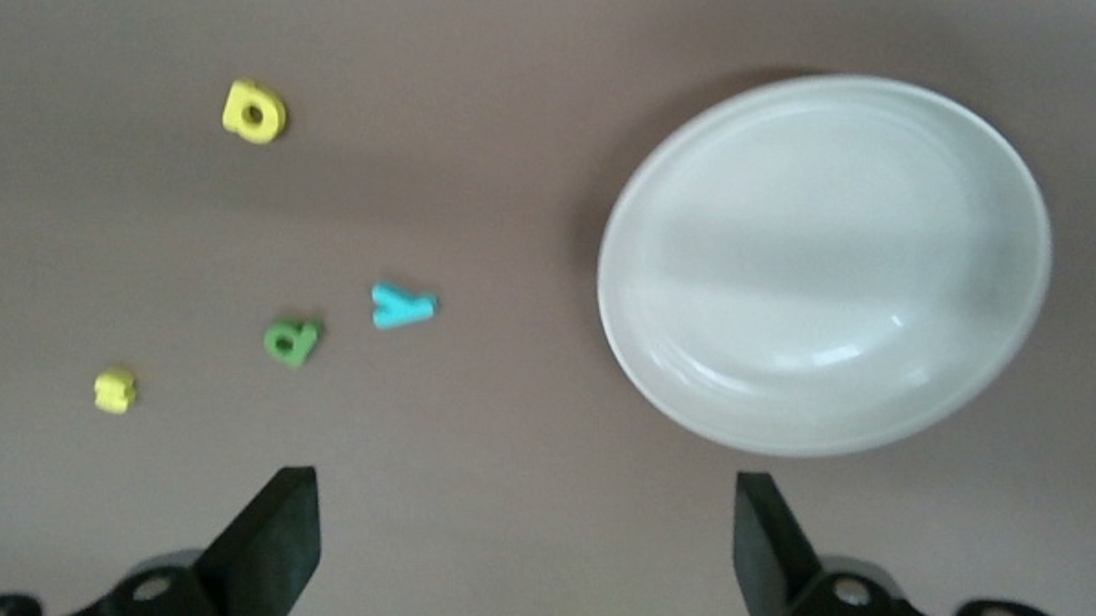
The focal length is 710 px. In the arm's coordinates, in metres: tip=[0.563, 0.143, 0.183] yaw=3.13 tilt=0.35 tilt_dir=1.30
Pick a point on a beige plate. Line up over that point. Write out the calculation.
Beige plate: pixel (826, 260)
Going straight down, the gripper lands at: (589, 180)
Gap right in the image ≈ 0.113 m
Gap up in the image ≈ -0.037 m
Image right, in the arm's axes = (cos(yaw), sin(yaw)) = (cos(3.13), sin(3.13)) = (-1.000, 0.012)
Image up, in the arm's axes = (-sin(yaw), cos(yaw)) = (-0.012, -1.000)
Move = gap right × image right + gap up × image up = 0.113 × (-1.000, 0.012) + (-0.037) × (-0.012, -1.000) = (-0.113, 0.038) m
New position = tip + move = (0.563, 0.143) + (-0.113, 0.038) = (0.450, 0.181) m
Length of the move = √((-0.113)² + 0.038²) = 0.119 m
Lined up before moving (within 0.02 m)? 0.119 ≥ 0.02, so no
